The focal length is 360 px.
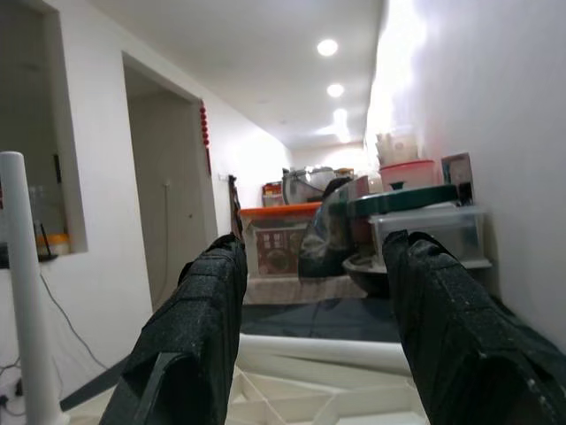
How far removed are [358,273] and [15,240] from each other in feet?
2.538

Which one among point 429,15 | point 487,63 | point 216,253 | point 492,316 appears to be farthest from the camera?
point 429,15

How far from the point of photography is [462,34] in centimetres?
88.6

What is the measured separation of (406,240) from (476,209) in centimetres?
85.4

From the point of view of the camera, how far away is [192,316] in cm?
6.6

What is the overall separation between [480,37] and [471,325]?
0.925 meters

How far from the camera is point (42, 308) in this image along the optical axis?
46.7cm

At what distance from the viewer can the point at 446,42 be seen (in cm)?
101.2

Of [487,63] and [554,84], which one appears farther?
[487,63]

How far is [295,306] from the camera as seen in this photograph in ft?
3.177

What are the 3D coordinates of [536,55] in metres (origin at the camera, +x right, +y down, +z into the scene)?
(0.416, -0.255, 0.582)

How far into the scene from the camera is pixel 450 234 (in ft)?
2.834

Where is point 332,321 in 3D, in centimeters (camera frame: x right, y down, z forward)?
(11.9, 26.0, 84.8)

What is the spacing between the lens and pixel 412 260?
0.084 metres

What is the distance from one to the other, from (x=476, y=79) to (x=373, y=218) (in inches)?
15.81

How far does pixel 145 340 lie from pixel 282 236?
4.220ft

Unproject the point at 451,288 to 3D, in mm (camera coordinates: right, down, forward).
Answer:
(34, 15, 71)

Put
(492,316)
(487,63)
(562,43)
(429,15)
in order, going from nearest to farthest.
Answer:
(492,316)
(562,43)
(487,63)
(429,15)

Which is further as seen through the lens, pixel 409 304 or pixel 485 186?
pixel 485 186

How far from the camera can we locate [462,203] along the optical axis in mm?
883

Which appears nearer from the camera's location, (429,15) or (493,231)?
(493,231)

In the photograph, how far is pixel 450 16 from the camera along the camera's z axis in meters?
0.976
